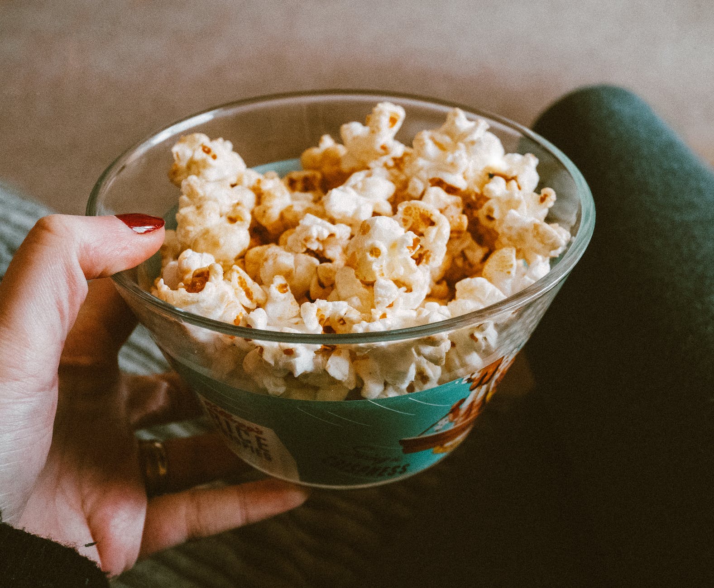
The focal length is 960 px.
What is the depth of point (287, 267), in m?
0.271
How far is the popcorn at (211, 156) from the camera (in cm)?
30.2
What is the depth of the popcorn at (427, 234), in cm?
27.0
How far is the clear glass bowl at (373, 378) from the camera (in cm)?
28.3
